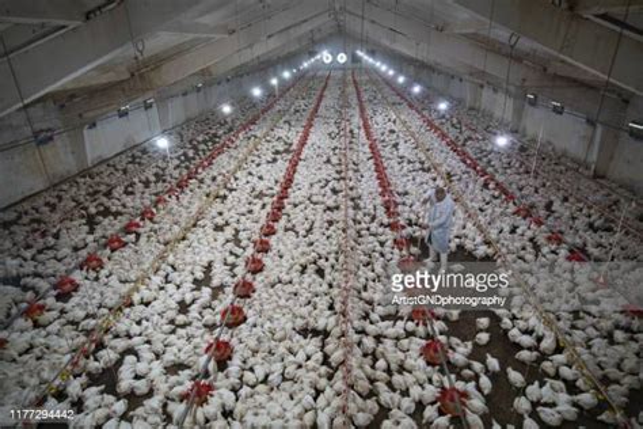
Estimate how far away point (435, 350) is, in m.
3.801
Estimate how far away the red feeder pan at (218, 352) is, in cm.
388.5
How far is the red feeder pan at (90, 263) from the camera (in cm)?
542.6
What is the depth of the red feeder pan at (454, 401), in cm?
331.4
